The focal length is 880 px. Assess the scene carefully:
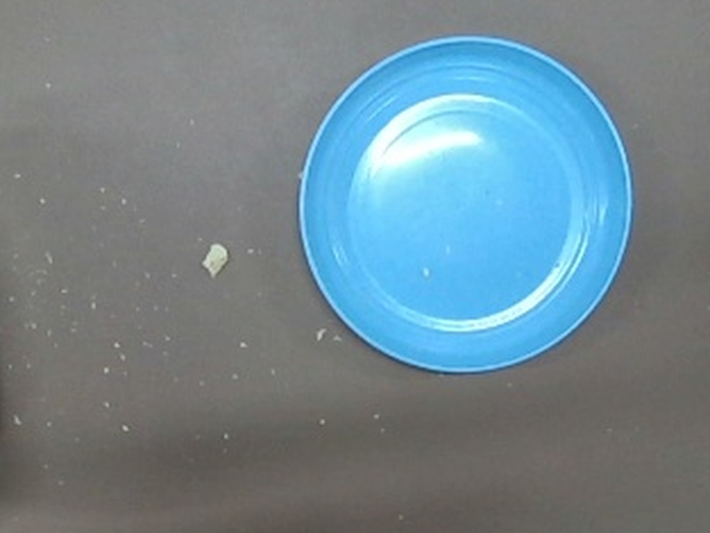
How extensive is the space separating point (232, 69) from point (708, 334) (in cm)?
34.4

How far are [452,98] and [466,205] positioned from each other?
0.064 metres

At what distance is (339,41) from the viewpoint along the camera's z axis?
0.550 meters

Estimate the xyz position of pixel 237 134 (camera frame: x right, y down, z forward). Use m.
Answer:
(-0.073, -0.080, 0.549)

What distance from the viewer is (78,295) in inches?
21.63

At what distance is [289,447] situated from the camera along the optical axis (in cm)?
56.1

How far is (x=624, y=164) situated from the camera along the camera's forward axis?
0.536m

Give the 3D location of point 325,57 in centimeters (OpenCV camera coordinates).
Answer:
(-1.9, -12.7, 55.0)

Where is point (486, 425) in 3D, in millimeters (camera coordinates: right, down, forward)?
(84, 103, 566)

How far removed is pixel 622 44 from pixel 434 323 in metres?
0.206

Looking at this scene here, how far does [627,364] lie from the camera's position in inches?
22.36

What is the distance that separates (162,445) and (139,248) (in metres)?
0.128

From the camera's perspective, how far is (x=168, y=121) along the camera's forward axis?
0.547 m

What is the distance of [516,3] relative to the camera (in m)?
0.554

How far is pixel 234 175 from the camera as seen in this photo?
1.806 ft

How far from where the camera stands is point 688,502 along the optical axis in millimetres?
574

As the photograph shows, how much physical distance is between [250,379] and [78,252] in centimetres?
13.5

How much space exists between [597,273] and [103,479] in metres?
0.339
